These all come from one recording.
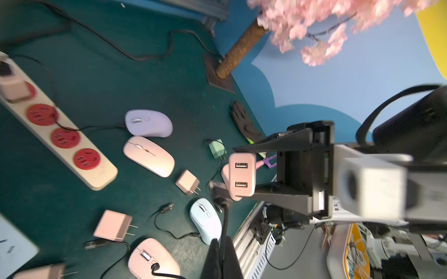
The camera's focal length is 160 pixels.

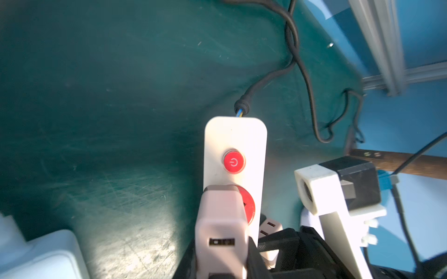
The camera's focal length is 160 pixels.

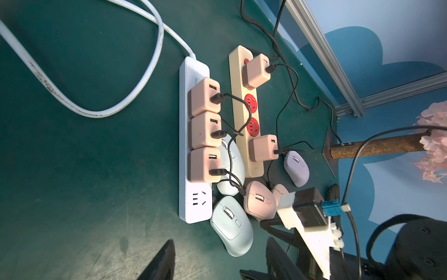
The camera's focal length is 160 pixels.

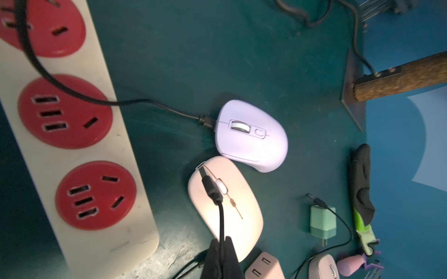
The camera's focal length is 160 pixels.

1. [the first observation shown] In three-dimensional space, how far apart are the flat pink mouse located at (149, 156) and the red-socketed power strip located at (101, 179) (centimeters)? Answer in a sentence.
A straight line from the flat pink mouse located at (149, 156) to the red-socketed power strip located at (101, 179) would be 9.1 centimetres long.
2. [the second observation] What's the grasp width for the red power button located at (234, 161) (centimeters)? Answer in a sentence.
The physical width of the red power button located at (234, 161) comes out to 1.3 centimetres.
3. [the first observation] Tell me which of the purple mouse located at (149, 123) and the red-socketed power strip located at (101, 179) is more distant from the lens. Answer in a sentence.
From the camera's viewpoint, the farther of the purple mouse located at (149, 123) and the red-socketed power strip located at (101, 179) is the purple mouse.
